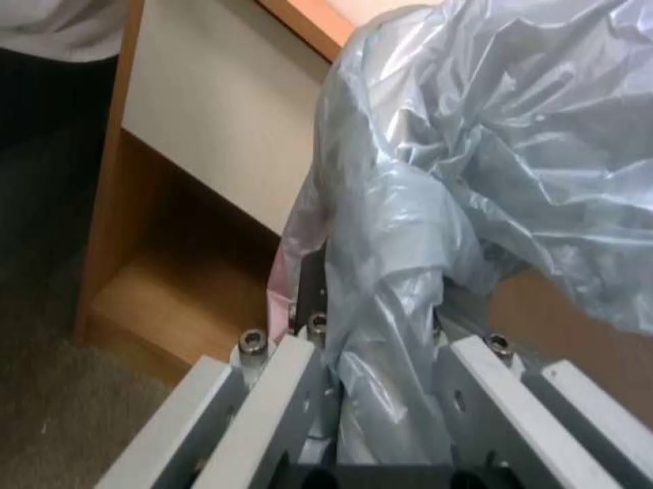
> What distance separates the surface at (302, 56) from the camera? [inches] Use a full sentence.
From the viewpoint of this photo, the surface at (302, 56) is 11.1 in away.
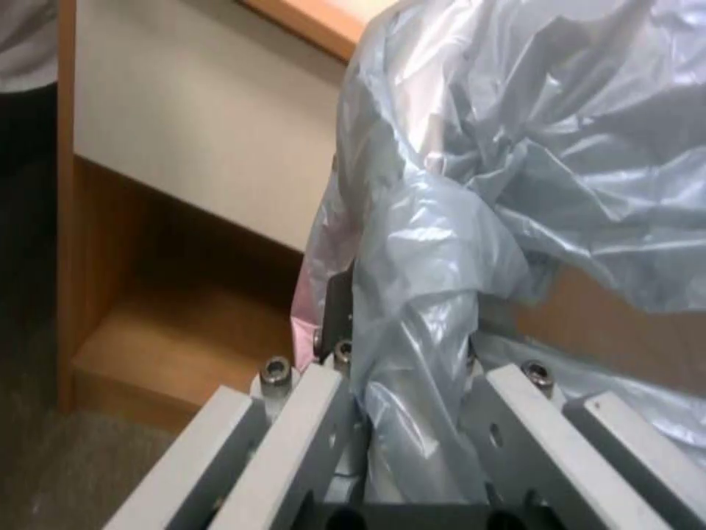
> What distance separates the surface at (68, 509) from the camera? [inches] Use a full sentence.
From the viewpoint of this photo, the surface at (68, 509) is 16.4 in away.
